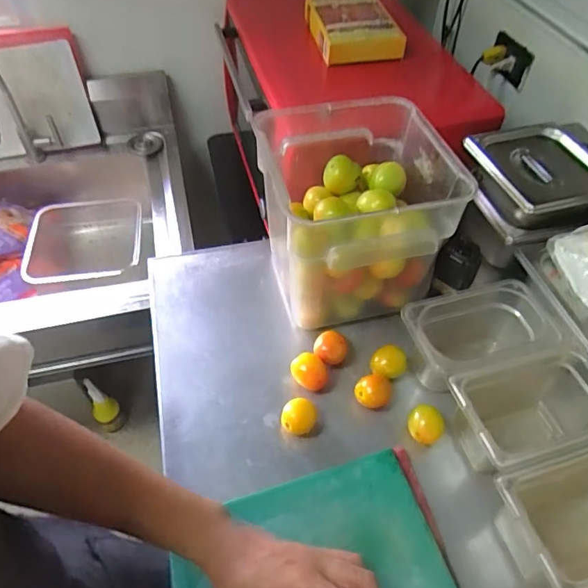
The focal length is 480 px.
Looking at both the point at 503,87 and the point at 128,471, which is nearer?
the point at 128,471

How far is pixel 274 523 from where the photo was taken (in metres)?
0.514

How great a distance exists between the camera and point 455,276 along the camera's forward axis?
653 millimetres

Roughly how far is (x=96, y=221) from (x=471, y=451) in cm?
91.3

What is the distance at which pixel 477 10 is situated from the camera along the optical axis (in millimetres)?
1027

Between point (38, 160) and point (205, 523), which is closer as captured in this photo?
point (205, 523)

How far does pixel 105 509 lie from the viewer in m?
0.427

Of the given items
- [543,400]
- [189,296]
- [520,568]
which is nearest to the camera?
[520,568]

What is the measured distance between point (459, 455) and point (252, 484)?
0.241m

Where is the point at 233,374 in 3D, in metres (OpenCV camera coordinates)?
(-0.081, 0.107, 0.639)

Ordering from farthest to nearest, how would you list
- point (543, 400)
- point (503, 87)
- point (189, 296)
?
point (503, 87) > point (189, 296) > point (543, 400)

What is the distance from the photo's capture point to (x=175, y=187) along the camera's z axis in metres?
1.228

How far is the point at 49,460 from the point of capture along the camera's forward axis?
41.5cm

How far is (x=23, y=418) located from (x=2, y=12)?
1.129 m

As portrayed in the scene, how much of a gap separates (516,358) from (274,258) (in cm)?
35.9

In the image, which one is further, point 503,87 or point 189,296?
point 503,87

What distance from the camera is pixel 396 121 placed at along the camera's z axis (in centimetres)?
64.8

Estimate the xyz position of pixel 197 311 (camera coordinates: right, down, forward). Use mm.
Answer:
(-139, 25, 685)

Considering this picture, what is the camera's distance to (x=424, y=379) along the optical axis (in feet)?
2.047

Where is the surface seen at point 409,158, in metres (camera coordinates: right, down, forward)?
(0.155, -0.182, 0.638)

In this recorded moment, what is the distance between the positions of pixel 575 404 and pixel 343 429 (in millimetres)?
292

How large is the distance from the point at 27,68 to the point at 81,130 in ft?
0.543

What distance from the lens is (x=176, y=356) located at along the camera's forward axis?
641mm
